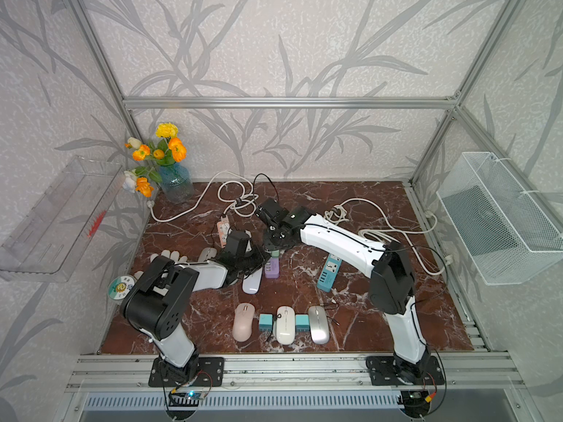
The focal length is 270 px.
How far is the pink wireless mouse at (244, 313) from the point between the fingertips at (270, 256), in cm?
20.9
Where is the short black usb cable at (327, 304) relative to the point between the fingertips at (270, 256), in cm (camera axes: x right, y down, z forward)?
19.0, 14.5, -7.3
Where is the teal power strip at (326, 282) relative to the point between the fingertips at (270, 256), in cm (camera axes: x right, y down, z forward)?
18.8, 7.8, -5.2
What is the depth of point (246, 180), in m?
1.211
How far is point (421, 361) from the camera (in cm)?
63.3
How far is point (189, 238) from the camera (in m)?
1.042
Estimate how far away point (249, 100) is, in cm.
95.8
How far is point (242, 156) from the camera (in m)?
1.174
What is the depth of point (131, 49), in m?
0.839
